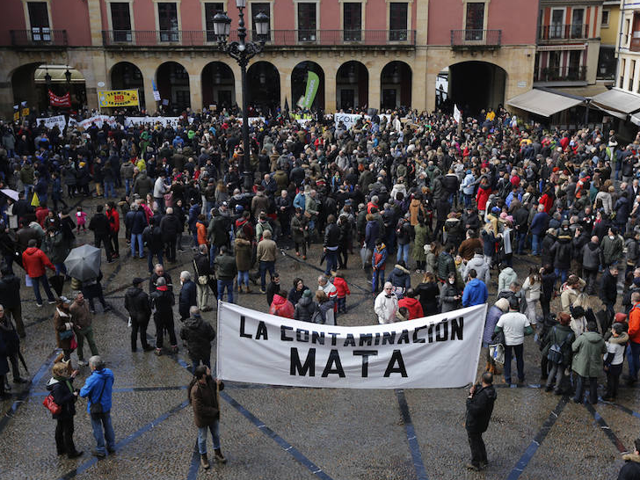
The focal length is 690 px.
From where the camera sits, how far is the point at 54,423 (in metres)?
9.72

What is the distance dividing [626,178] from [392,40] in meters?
20.5

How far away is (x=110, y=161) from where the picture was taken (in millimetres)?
22198

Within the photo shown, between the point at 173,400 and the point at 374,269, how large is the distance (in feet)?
17.7

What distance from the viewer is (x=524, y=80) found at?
40.3 m

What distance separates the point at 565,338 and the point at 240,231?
6.80 meters

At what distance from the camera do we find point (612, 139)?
24899 millimetres

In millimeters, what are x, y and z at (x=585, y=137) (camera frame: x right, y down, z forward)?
(10248, -3960, 26333)

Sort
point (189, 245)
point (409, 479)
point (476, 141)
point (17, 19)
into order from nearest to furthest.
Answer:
point (409, 479), point (189, 245), point (476, 141), point (17, 19)

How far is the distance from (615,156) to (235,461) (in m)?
19.8

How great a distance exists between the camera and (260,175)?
23056 millimetres

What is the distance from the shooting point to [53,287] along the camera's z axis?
14794 mm

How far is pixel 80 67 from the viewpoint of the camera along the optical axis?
3970cm

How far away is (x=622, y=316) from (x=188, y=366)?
6.85 m

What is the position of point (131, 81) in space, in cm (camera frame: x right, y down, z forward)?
(-1212, -1020, 4457)

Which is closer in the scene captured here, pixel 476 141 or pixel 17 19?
pixel 476 141

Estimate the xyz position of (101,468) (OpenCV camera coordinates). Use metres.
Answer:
(-2.75, 2.87, 8.75)

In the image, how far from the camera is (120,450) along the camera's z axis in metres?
9.10

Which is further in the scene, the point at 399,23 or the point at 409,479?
the point at 399,23

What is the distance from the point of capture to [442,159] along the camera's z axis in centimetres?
2148

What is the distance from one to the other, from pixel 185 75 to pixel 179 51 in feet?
15.6

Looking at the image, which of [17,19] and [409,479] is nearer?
[409,479]

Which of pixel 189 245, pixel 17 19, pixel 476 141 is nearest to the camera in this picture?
pixel 189 245
